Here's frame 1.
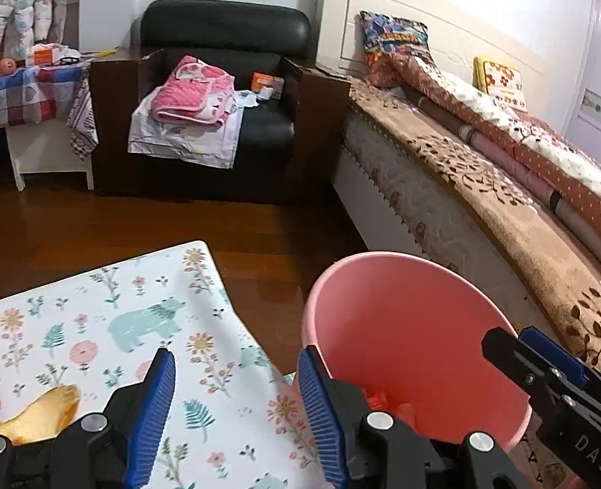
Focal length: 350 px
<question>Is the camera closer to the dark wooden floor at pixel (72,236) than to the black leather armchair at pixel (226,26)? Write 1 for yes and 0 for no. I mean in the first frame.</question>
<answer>1</answer>
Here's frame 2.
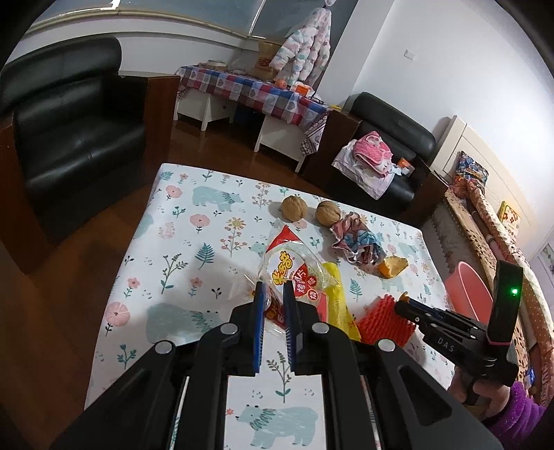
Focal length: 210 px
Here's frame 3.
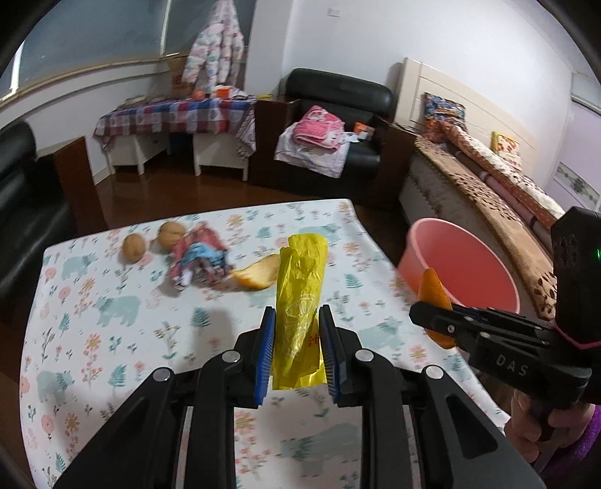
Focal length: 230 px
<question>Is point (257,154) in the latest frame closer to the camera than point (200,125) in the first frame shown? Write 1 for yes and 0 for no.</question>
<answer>0</answer>
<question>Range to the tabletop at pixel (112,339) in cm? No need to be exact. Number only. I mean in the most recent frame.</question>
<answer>16</answer>
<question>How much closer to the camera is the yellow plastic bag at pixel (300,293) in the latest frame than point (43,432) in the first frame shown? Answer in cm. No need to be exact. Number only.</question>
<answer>3</answer>
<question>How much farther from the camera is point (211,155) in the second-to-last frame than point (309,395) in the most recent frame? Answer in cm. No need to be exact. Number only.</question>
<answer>118</answer>
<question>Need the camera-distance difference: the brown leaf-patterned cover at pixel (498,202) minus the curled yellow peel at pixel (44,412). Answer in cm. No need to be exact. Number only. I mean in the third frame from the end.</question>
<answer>48</answer>
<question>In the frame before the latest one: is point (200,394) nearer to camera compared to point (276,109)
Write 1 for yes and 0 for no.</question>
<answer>1</answer>
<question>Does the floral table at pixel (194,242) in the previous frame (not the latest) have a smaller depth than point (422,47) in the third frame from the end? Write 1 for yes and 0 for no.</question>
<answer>1</answer>
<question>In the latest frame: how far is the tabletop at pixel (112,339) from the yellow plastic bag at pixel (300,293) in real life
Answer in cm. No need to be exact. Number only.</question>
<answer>20</answer>
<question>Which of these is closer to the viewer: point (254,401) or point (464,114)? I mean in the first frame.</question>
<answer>point (254,401)</answer>
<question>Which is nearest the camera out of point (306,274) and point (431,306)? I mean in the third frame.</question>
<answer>point (306,274)</answer>
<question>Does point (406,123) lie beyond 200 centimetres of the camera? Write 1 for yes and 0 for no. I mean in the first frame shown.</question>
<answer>0</answer>
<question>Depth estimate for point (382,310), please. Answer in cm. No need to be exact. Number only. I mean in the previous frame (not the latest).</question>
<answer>21</answer>
